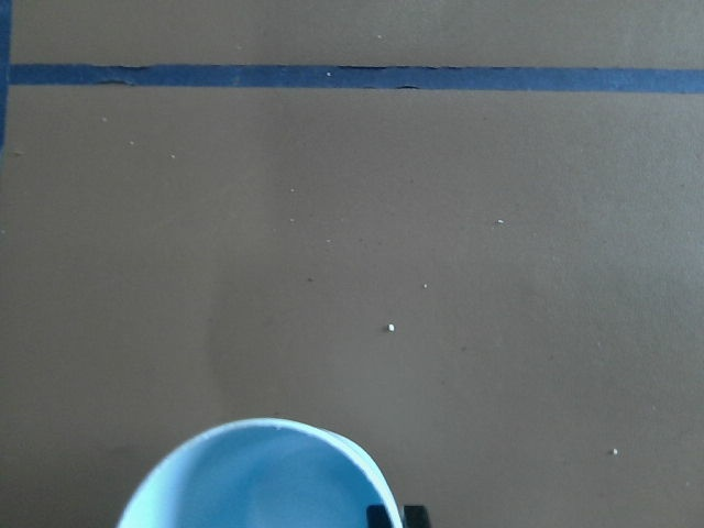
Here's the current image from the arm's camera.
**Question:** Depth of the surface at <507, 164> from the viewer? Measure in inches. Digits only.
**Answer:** 8.7

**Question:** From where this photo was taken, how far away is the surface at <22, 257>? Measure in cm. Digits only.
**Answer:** 23.3

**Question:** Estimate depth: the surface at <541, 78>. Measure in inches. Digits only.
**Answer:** 8.6

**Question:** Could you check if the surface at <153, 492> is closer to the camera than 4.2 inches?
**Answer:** No.

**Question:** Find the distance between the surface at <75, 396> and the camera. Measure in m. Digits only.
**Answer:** 0.230

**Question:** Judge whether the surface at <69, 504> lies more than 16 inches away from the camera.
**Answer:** No.

